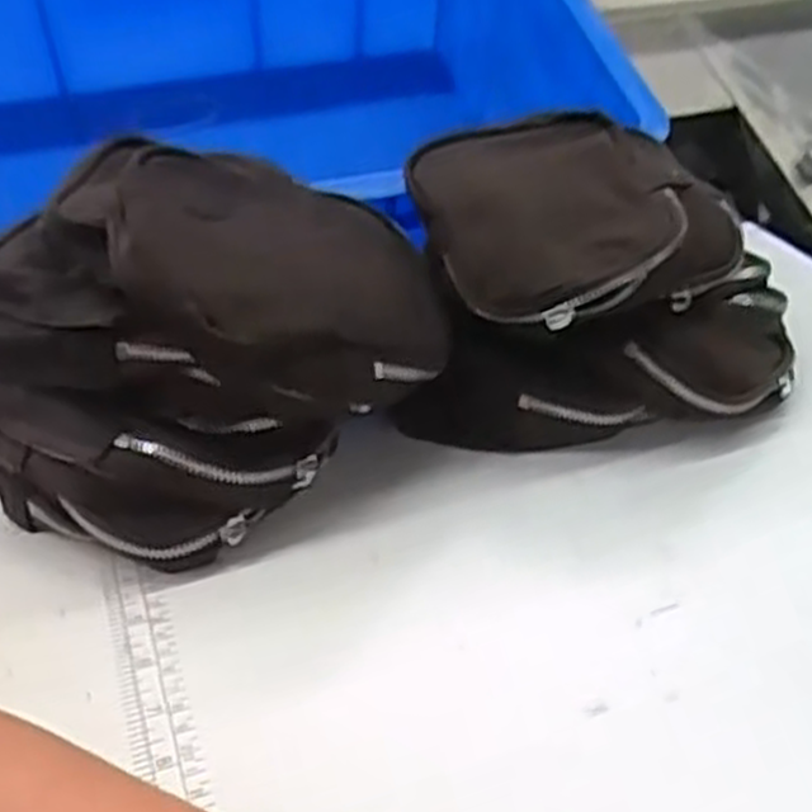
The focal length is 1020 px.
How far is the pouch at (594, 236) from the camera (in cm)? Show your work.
Edges: (423, 221), (739, 221)
Actual span ≈ 15.4 cm
Apparent span = 739 − 423 = 316 px
Distance = focal length × actual span / apparent span = 1020 × 15.4 / 316 = 49.7 cm
